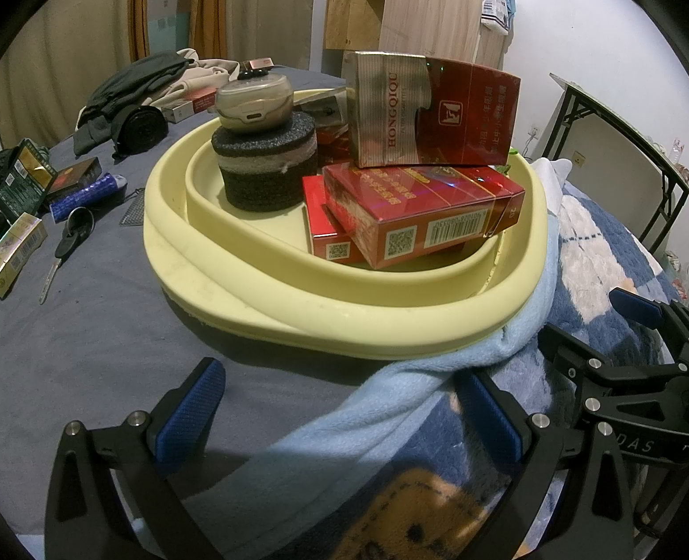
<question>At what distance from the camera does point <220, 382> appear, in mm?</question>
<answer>It's roughly 98 mm from the lens.</answer>
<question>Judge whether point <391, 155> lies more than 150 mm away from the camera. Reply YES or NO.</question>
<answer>NO</answer>
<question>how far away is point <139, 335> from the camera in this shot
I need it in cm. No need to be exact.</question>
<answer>Roughly 11 cm.</answer>
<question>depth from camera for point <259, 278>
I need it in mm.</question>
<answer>Depth: 82 mm.</answer>
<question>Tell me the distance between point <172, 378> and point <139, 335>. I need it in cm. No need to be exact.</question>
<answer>About 3 cm.</answer>
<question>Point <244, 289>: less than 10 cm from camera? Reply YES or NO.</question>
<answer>YES</answer>
